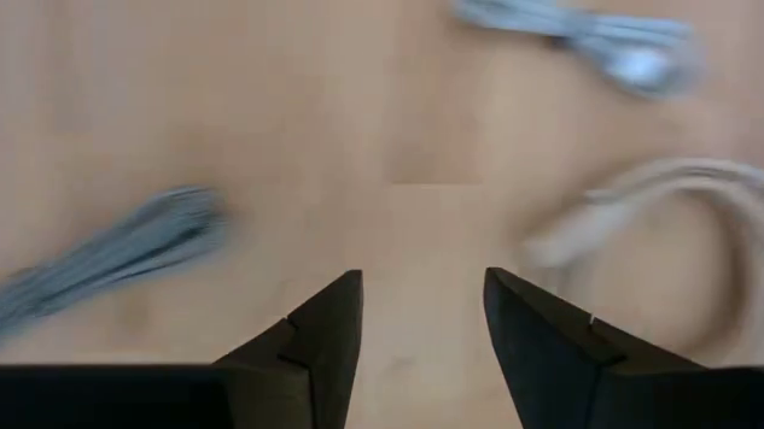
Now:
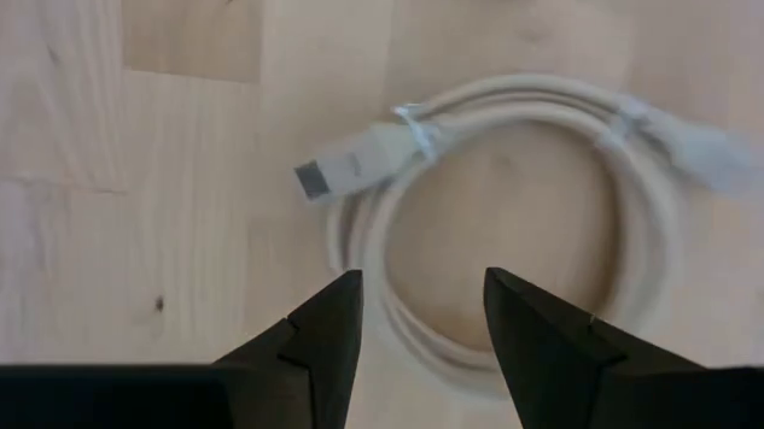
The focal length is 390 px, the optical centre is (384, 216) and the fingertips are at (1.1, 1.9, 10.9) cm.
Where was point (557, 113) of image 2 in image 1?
[702, 183]
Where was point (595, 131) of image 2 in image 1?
[726, 192]
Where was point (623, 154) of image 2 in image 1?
[745, 205]
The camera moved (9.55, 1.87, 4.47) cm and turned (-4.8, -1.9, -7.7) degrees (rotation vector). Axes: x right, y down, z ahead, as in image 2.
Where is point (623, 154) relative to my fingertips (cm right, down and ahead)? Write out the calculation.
Match in image 1: (745, 205)
Lens distortion: small
Without the rotation = (745, 205) rotated by (4.8, 1.9, 7.7) degrees = (770, 222)
Disparity in x = 770 − 623 = 147 px
Pixels from centre = 770 − 384 = 386 px
Depth = (focal length × move right − pixels from centre × move ahead) / disparity = (390 × 9.55 − 386 × 4.47) / 147 = (3724.5 − 1725.42) / 147 = 1999.08 / 147 = 13.6 cm
Right of the camera = (x − centre x) × depth / focal length = (623 − 384) × 13.6 / 390 = 8.3 cm
Down from the camera = (y − centre y) × depth / focal length = (154 − 216) × 13.6 / 390 = -2.2 cm
From the fingertips = (right, down, depth) − fingertips = (8.3, -2.2, 13.6) − (1.1, 1.9, 10.9) = (7.2, -4.1, 2.7) cm
If I closed now, would that point be between the fingertips? no
